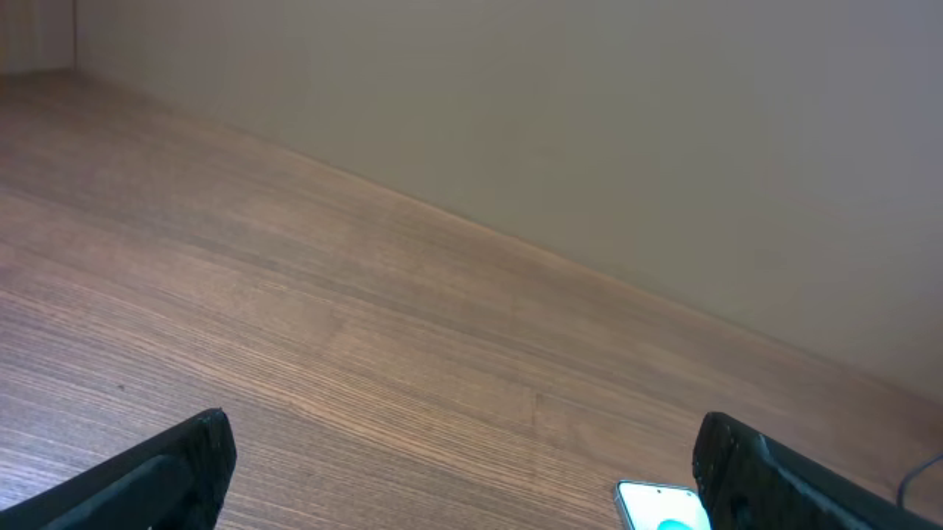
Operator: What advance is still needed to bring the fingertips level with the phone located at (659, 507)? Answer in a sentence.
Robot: In the pointing direction, the distance still to close between the jaws and the phone located at (659, 507) is 14.7 centimetres.
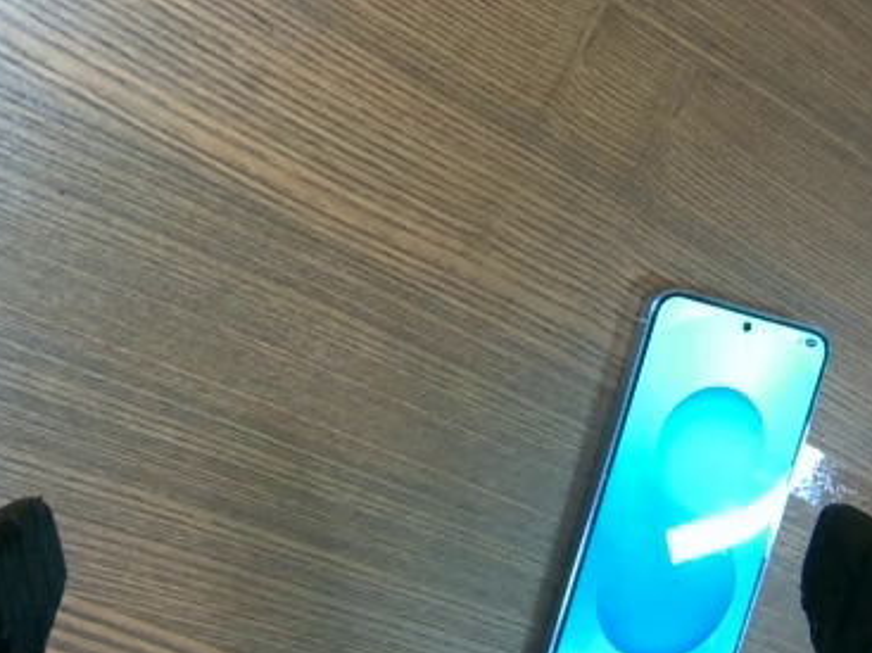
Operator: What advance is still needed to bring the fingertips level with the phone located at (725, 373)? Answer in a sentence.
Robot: In the pointing direction, the distance still to close between the jaws and the phone located at (725, 373) is 13.8 centimetres.
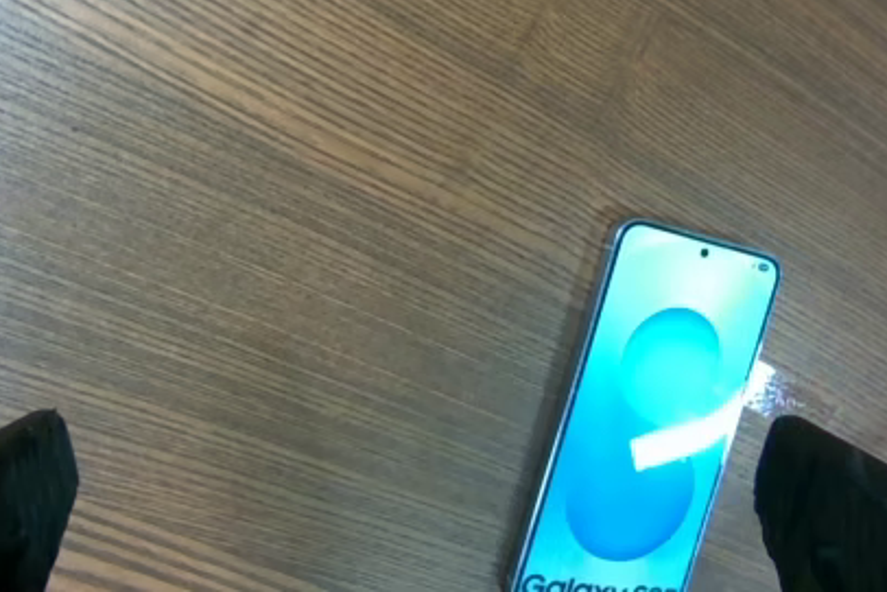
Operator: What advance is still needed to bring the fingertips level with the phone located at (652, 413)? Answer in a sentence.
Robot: In the pointing direction, the distance still to close between the jaws and the phone located at (652, 413) is 12.1 centimetres.
